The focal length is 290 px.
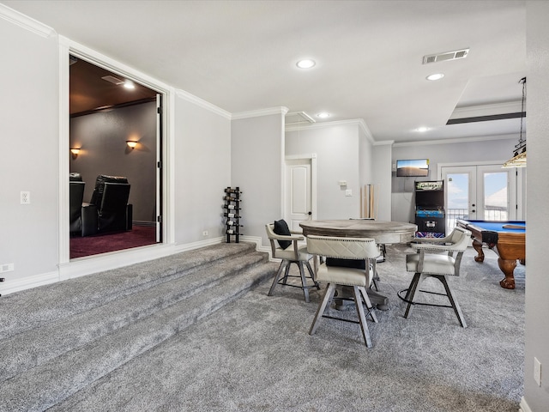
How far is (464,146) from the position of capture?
7516mm

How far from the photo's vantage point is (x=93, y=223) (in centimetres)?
481

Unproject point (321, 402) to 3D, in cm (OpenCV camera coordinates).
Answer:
(27, 115, 167)

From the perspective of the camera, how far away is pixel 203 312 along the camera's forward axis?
2893mm

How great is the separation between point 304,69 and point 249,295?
285 centimetres

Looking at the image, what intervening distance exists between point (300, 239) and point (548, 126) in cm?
230

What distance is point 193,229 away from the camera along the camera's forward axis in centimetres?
459

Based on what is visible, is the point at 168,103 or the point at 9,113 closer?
the point at 9,113

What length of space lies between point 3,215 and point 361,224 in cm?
341

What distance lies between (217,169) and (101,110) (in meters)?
3.62

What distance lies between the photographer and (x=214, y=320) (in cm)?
282

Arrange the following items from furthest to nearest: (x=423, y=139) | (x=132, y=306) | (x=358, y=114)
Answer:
(x=423, y=139) > (x=358, y=114) > (x=132, y=306)

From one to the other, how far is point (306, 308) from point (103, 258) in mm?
2318

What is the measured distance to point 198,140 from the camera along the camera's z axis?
4.68 meters

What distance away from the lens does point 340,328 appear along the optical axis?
2625 millimetres

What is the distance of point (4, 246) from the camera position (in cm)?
243

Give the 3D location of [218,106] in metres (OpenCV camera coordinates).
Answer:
(-0.98, -1.74, 5.02)

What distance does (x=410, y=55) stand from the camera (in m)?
3.10

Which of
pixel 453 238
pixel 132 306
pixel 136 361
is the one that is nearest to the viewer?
pixel 136 361

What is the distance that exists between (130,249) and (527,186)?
3873 mm

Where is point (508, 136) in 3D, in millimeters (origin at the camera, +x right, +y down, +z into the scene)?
(5797, -1734, 7102)

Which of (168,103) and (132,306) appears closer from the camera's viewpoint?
(132,306)

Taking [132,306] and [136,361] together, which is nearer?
[136,361]
